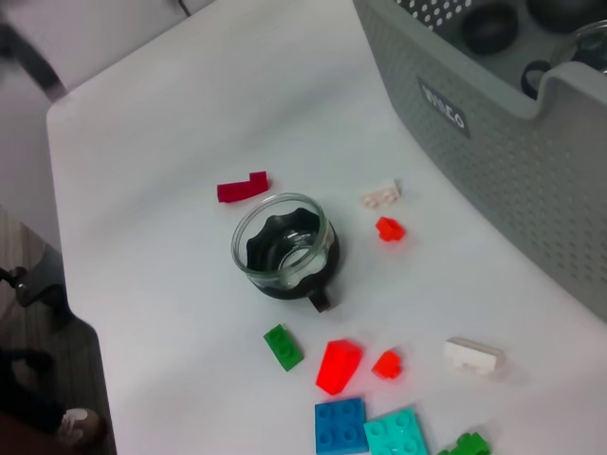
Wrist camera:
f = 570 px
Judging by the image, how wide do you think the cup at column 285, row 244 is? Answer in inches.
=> Approx. 3.3 inches
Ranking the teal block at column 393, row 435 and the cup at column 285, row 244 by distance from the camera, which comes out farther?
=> The cup
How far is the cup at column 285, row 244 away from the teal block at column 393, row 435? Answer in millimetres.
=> Approx. 175 millimetres
